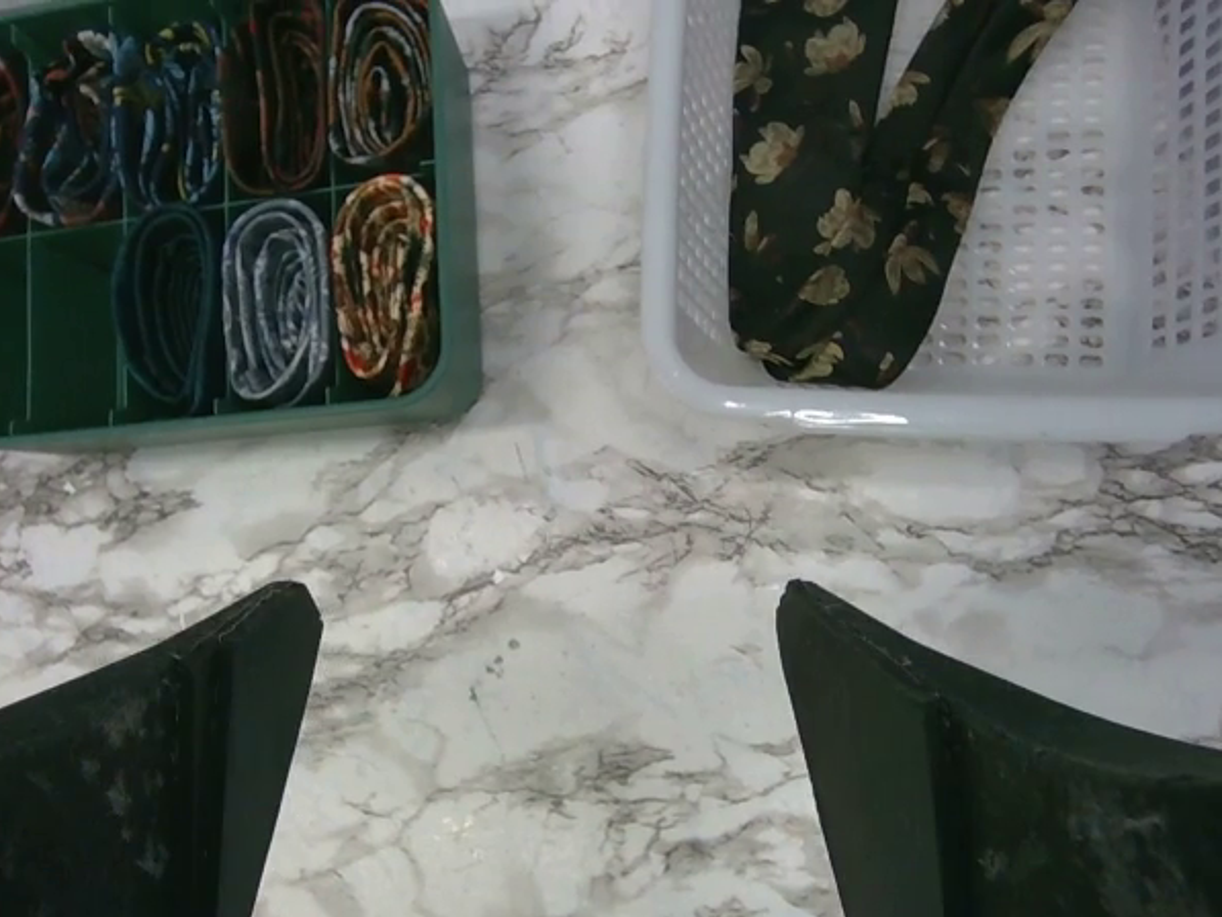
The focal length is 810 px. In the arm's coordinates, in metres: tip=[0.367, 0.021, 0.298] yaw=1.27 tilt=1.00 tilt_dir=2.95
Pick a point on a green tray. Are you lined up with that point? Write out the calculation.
Green tray: pixel (220, 420)
Going straight down, the gripper lands at: (659, 598)
Gap right in the image ≈ -0.201 m
Gap up in the image ≈ 0.087 m
Image right, in the arm's axes = (cos(yaw), sin(yaw)) = (cos(1.27), sin(1.27)) = (0.296, 0.955)
Image up, in the arm's axes = (-sin(yaw), cos(yaw)) = (-0.955, 0.296)
Move = gap right * image right + gap up * image up = -0.201 * (0.296, 0.955) + 0.087 * (-0.955, 0.296) = (-0.143, -0.166) m
Goal = tip + move = (0.367, 0.021) + (-0.143, -0.166) = (0.224, -0.145) m
Length of the move = sqrt((-0.143)^2 + (-0.166)^2) = 0.219 m
Lined up (within 0.02 m)? 0.219 >= 0.02, so no
